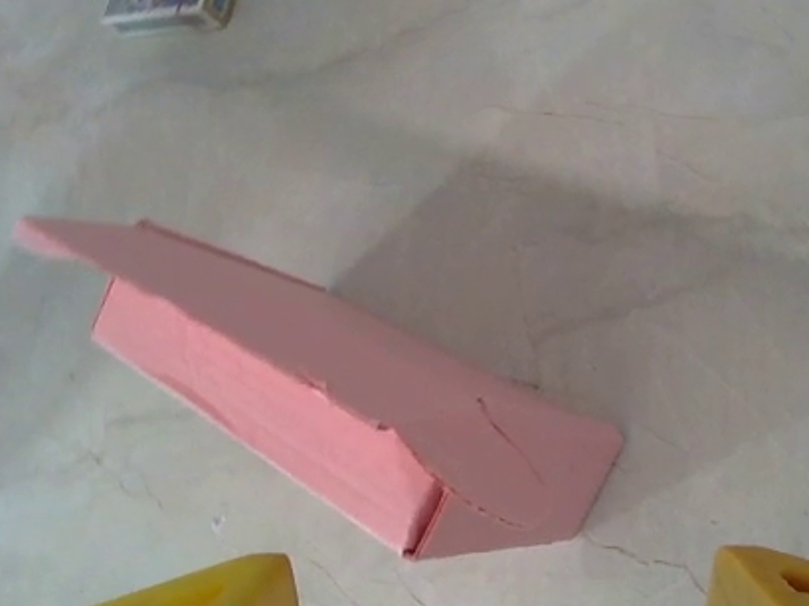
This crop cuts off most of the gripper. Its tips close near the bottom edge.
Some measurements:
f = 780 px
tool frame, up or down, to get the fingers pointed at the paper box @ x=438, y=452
down
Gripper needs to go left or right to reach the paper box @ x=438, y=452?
left
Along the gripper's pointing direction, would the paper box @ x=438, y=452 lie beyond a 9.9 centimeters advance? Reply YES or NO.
NO
